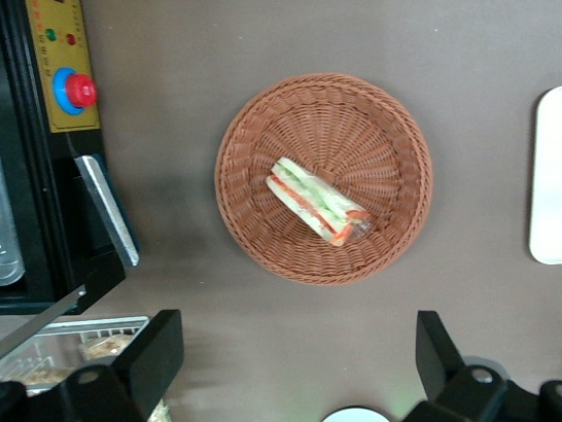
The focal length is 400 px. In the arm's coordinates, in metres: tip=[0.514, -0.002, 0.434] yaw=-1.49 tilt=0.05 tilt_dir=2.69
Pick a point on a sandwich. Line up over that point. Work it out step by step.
Sandwich: pixel (316, 202)
Where the gripper would land: (330, 163)
Gap right in the image ~ -0.015 m
Gap up in the image ~ -0.038 m
Image right, in the arm's axes = (cos(yaw), sin(yaw)) = (cos(-1.49), sin(-1.49)) = (0.081, -0.997)
Image up, in the arm's axes = (-sin(yaw), cos(yaw)) = (0.997, 0.081)
Move = gap right * image right + gap up * image up = -0.015 * (0.081, -0.997) + (-0.038) * (0.997, 0.081) = (-0.039, 0.012) m
Target = tip + move = (0.514, -0.002) + (-0.039, 0.012) = (0.475, 0.010) m
Distance to move = sqrt((-0.039)**2 + 0.012**2) = 0.041 m
Already lined up (within 0.02 m)? 0.041 >= 0.02, so no
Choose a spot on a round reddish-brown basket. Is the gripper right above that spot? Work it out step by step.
Round reddish-brown basket: pixel (350, 120)
Where the gripper would land: (330, 163)
Gap right in the image ~ 0.029 m
Gap up in the image ~ 0.060 m
Image right, in the arm's axes = (cos(yaw), sin(yaw)) = (cos(-1.49), sin(-1.49)) = (0.081, -0.997)
Image up, in the arm's axes = (-sin(yaw), cos(yaw)) = (0.997, 0.081)
Move = gap right * image right + gap up * image up = 0.029 * (0.081, -0.997) + 0.060 * (0.997, 0.081) = (0.062, -0.024) m
Target = tip + move = (0.514, -0.002) + (0.062, -0.024) = (0.576, -0.026) m
Distance to move = sqrt(0.062**2 + (-0.024)**2) = 0.066 m
Lined up (within 0.02 m)? 0.066 >= 0.02, so no
